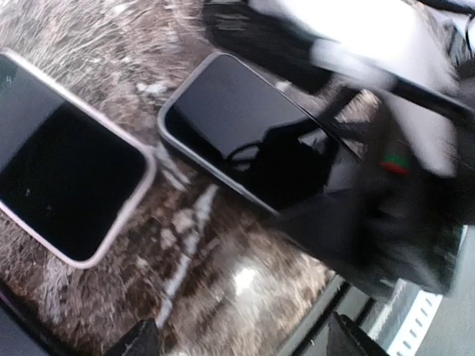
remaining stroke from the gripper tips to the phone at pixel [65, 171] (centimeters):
6
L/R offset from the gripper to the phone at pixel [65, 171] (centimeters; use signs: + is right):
-9
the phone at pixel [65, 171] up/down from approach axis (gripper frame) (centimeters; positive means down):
-4
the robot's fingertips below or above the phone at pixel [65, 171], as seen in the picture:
below
